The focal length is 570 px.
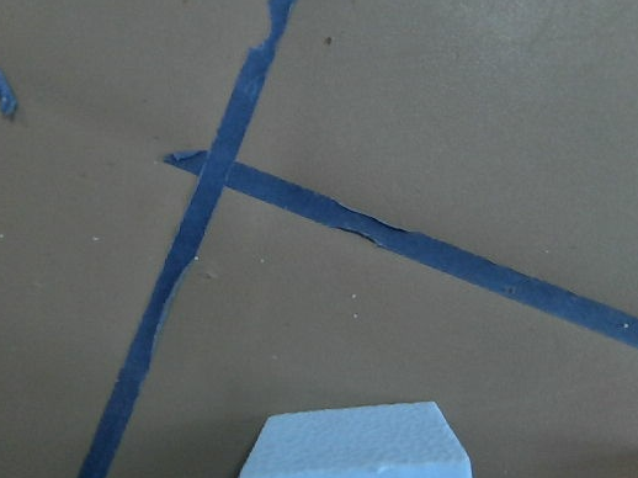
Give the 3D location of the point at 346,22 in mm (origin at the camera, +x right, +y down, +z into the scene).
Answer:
(10, -77, 205)

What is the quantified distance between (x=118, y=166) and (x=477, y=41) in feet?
0.447

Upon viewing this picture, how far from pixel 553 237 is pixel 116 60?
0.170 m

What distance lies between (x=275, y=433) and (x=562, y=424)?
0.102 m

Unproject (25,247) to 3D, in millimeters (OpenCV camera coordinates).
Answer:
(-108, 3, 209)

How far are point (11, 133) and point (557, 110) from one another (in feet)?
0.648

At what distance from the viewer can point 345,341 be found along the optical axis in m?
0.200

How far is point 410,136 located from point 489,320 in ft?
0.234

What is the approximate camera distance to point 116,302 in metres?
0.207

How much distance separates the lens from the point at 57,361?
208 millimetres

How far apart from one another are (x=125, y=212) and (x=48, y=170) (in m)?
0.033

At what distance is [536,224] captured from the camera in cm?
20.1

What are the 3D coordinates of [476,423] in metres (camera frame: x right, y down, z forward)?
(0.056, 0.066, 0.200)

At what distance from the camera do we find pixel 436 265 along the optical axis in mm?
203

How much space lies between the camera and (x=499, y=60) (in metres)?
0.202

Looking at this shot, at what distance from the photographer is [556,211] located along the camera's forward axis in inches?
7.89

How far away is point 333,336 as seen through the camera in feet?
0.658

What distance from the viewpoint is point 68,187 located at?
0.209 m
